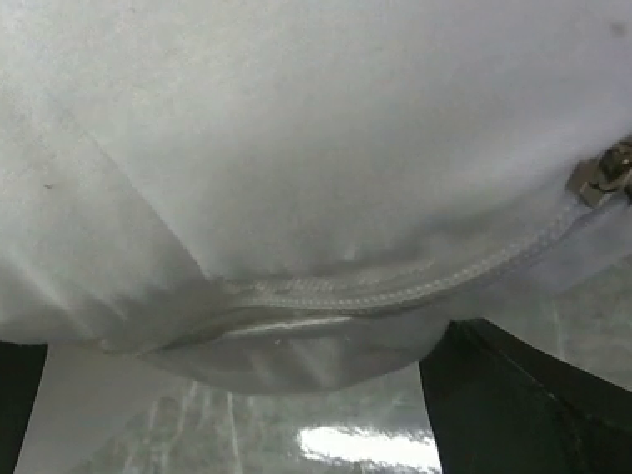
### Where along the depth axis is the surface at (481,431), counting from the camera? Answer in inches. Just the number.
4.3

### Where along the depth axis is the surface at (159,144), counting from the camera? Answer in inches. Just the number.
3.5

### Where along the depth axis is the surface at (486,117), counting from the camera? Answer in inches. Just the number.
3.4

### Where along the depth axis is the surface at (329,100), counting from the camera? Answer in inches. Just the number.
3.3

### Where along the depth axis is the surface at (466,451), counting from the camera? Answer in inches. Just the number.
4.6

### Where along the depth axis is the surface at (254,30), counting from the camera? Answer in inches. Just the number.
3.3

